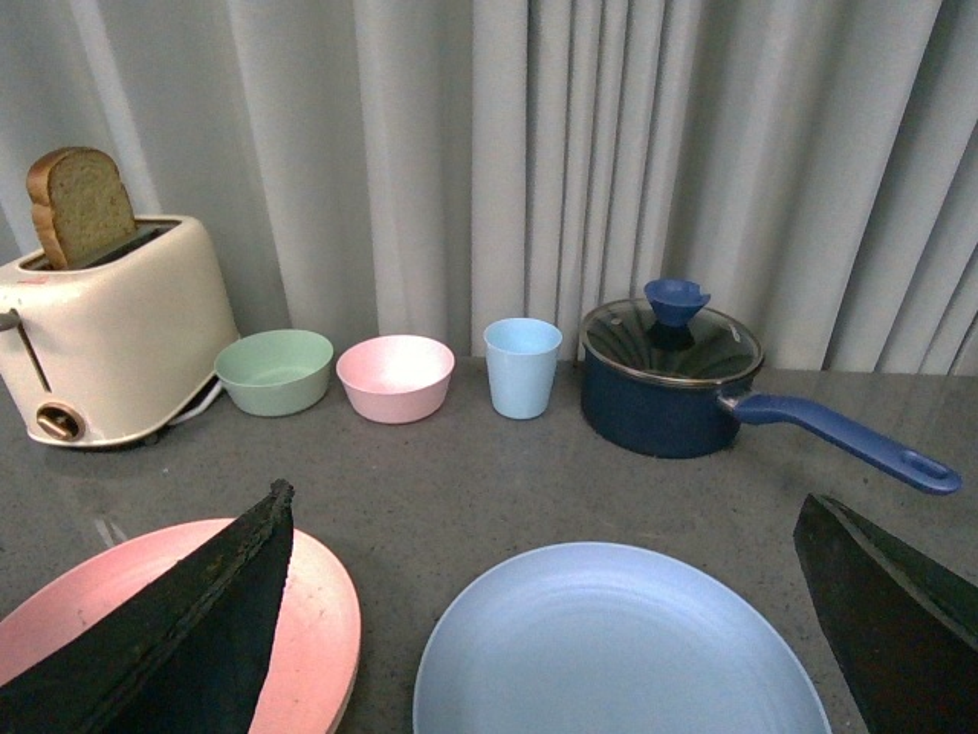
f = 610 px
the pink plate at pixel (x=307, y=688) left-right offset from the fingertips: Left 4.4 in.
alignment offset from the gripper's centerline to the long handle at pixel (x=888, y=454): Right 10.4 in, down 7.2 in.
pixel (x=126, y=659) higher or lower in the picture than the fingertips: Lower.
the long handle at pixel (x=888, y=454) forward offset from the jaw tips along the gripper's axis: 10.0 in.
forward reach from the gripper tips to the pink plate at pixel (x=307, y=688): 5.2 in.
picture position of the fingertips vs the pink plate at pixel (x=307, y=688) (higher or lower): Higher.
